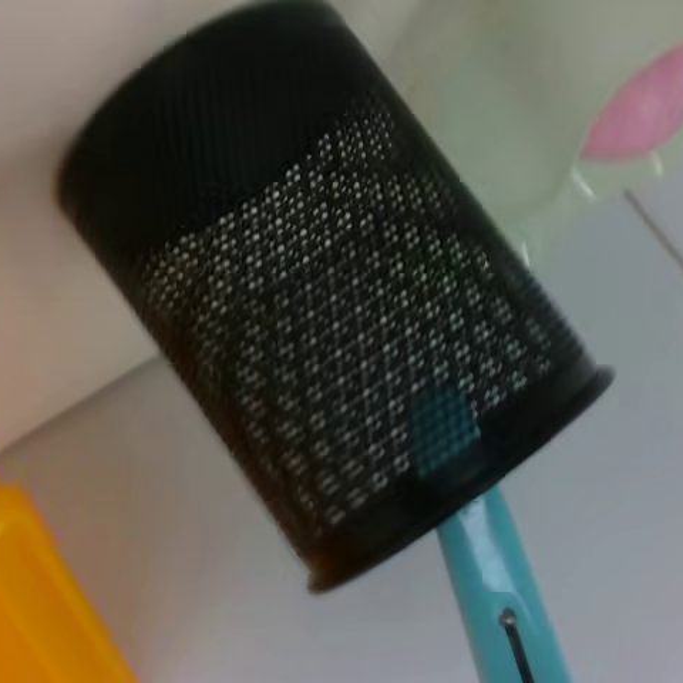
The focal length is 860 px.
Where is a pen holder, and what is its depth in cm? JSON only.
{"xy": [340, 343], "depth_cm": 15.9}
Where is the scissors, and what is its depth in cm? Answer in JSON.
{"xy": [493, 568], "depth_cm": 17.2}
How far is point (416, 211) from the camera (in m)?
0.17
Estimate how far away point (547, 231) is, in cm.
38.0
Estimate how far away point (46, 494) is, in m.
0.35
